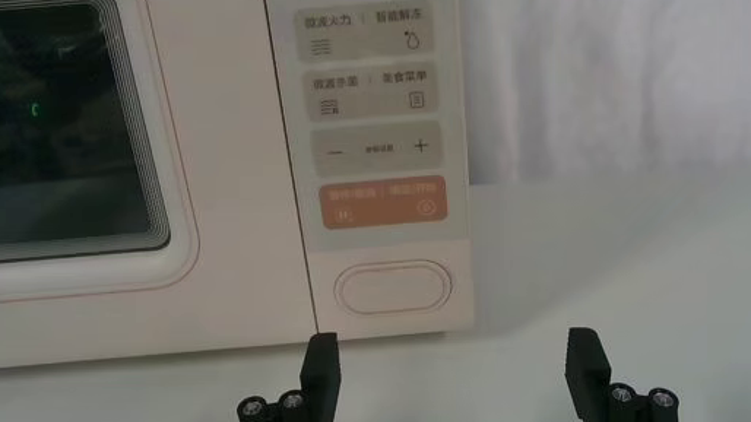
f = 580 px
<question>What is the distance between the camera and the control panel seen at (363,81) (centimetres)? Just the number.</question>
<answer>24.9</answer>
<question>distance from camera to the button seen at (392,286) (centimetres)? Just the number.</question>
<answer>28.2</answer>
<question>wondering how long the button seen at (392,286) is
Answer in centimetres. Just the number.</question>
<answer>5.7</answer>
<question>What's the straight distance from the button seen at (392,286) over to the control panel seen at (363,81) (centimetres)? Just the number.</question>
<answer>10.3</answer>
